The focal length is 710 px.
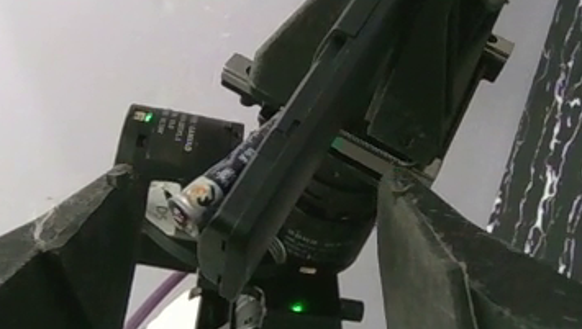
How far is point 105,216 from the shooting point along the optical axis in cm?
12.1

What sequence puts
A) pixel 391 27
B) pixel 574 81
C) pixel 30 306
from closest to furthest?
pixel 30 306, pixel 391 27, pixel 574 81

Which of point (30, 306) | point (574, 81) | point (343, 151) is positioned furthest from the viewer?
point (574, 81)

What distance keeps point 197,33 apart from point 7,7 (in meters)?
0.19

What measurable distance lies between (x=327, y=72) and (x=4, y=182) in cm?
65.8

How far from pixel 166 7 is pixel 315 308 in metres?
0.49

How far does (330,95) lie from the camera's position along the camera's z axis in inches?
5.94

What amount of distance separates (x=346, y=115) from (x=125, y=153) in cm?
17.0

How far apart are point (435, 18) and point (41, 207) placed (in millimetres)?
645

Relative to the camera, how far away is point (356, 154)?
227mm

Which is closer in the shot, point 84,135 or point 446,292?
point 446,292

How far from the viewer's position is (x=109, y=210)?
124 millimetres

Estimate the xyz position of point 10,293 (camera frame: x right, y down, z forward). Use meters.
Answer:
(-0.033, 0.015, 0.084)

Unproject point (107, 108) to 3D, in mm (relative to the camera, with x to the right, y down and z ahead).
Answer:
(-192, -59, 742)

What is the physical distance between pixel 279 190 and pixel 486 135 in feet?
2.30

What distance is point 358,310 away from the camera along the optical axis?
13.99 inches

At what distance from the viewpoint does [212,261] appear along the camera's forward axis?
0.479 ft

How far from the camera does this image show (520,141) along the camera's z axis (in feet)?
2.57

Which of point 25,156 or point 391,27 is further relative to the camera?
point 25,156

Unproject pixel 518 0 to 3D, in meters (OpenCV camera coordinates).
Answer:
(0.259, -0.187, 0.794)

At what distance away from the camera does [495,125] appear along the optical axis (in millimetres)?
803

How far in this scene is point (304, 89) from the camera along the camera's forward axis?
0.504 ft
